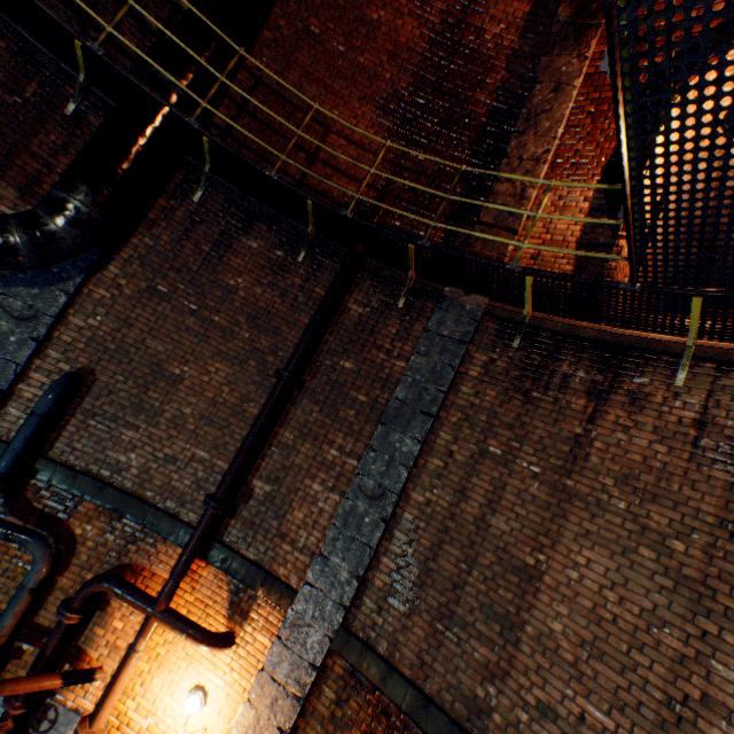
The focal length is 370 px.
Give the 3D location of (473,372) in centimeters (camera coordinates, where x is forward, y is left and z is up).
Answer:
(536, -155, -8)

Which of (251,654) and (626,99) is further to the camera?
(251,654)

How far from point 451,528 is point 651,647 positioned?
211cm

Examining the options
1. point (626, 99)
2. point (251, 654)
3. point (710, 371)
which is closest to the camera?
point (626, 99)

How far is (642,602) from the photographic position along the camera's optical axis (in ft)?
11.8

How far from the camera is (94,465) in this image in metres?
5.33

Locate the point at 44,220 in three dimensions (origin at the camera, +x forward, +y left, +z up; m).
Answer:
(4.25, 3.74, 1.69)

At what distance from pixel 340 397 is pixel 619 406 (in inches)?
145

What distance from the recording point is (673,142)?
2475 millimetres

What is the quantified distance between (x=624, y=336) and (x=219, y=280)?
5.86m

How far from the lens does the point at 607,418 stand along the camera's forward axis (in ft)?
14.5

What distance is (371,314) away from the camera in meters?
5.99

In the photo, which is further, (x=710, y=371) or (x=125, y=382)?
(x=125, y=382)

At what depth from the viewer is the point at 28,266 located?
433 centimetres

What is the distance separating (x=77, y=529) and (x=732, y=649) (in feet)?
24.7

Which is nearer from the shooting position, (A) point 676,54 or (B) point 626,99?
(B) point 626,99

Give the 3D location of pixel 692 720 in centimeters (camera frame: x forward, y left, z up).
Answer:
(309, -274, -298)

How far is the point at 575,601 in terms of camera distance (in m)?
3.88

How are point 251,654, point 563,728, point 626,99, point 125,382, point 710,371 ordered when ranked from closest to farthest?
1. point 626,99
2. point 563,728
3. point 710,371
4. point 251,654
5. point 125,382

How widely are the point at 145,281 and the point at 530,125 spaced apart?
21.0 feet

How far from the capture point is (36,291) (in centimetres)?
499

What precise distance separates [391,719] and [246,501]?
10.4 ft

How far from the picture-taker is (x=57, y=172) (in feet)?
17.0
